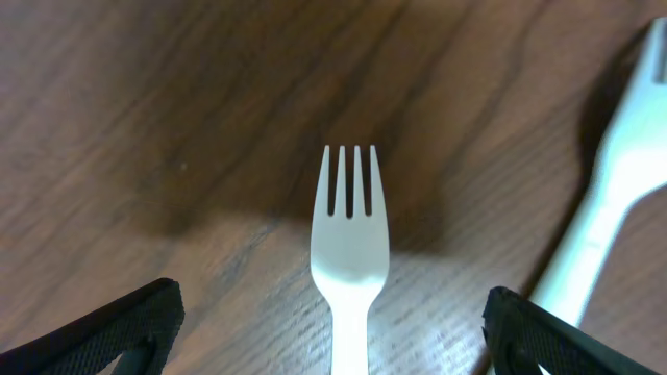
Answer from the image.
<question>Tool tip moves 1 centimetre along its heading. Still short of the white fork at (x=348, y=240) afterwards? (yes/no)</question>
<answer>yes</answer>
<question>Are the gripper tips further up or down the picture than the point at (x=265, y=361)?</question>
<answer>up</answer>
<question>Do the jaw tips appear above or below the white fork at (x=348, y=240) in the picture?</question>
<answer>below</answer>
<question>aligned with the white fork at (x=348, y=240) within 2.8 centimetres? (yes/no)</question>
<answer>yes</answer>
